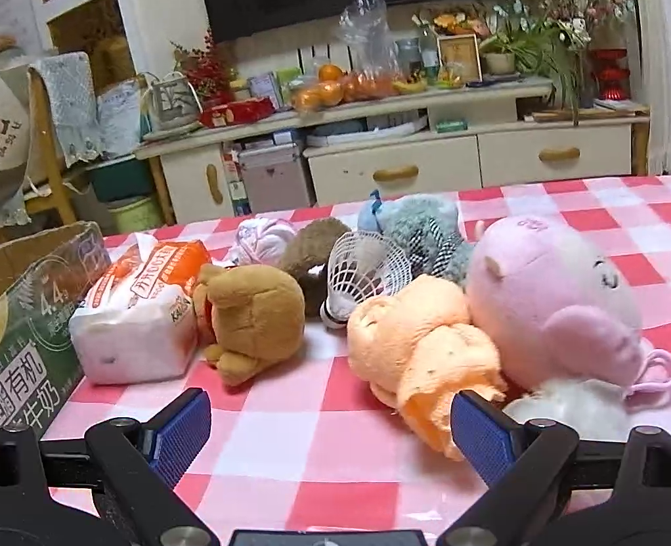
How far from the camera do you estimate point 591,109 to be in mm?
1315

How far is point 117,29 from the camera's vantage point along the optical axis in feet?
5.43

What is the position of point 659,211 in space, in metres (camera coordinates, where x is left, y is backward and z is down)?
(-0.337, -0.426, -0.066)

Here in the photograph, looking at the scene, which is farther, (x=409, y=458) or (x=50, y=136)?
(x=50, y=136)

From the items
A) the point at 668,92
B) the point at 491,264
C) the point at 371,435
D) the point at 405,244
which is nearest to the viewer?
the point at 491,264

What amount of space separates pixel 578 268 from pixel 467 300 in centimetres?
6.3

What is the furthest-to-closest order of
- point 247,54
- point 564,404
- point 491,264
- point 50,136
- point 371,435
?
1. point 247,54
2. point 50,136
3. point 371,435
4. point 491,264
5. point 564,404

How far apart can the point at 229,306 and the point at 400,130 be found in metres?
1.25

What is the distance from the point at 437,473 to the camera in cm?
23.4

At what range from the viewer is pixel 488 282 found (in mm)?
227

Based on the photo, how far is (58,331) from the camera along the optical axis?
35.1 cm

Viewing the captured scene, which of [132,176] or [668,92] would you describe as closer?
[668,92]

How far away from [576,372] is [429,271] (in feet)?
0.43

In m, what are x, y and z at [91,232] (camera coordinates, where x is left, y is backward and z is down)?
(0.225, -0.411, -0.038)

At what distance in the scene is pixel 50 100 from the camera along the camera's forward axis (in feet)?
4.57

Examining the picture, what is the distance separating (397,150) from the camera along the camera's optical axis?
143.3 cm

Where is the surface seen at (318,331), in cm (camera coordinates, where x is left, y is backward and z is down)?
(1.3, -36.8, 4.4)

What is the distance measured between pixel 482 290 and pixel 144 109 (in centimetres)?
179.5

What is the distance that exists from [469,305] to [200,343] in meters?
0.23

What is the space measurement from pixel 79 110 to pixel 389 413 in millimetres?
1760

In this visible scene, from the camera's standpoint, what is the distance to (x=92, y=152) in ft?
5.38

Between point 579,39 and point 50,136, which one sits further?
point 50,136

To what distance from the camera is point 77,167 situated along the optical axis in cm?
166.5
